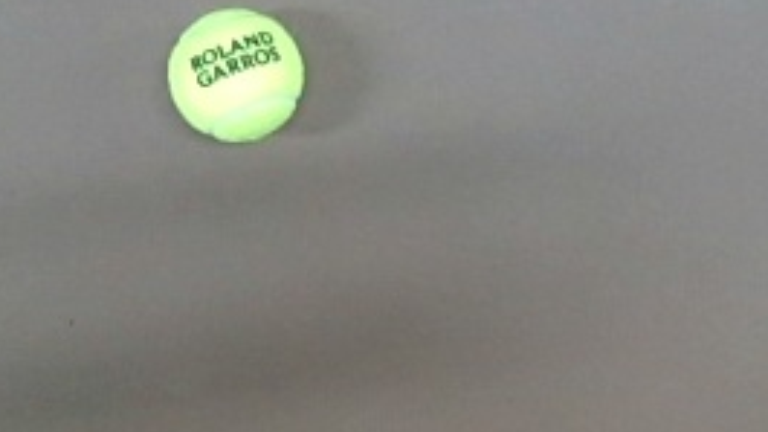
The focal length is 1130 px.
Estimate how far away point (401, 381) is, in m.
0.642
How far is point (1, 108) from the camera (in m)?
0.613
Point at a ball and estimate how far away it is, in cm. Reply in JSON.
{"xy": [239, 68], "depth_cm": 55.1}
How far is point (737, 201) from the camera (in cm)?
62.5
